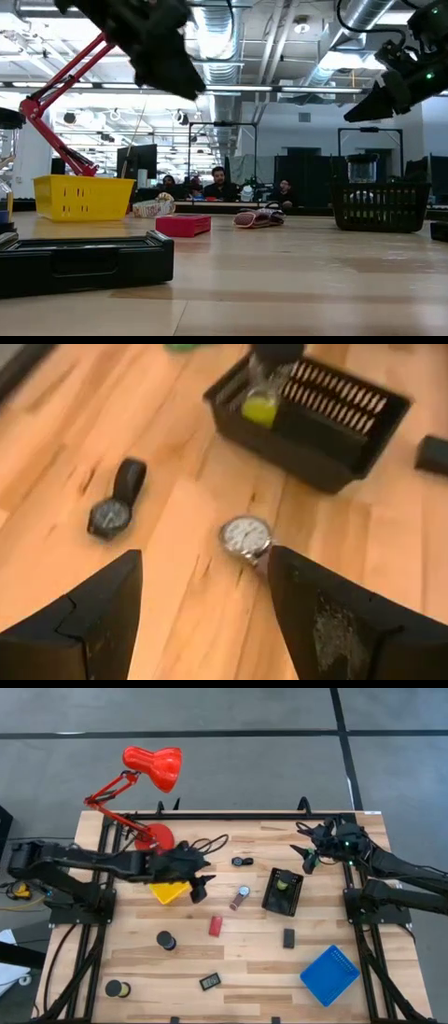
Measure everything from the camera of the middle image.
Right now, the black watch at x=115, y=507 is 213 millimetres from the gripper tips.
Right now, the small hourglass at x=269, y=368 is 241 millimetres from the gripper tips.
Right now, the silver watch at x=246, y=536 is 189 millimetres from the gripper tips.
